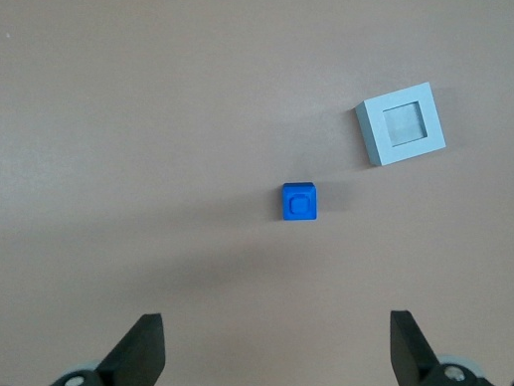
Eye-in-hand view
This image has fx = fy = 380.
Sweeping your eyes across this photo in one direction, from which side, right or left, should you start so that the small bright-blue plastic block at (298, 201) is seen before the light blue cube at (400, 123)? left
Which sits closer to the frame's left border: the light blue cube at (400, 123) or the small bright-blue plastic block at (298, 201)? the small bright-blue plastic block
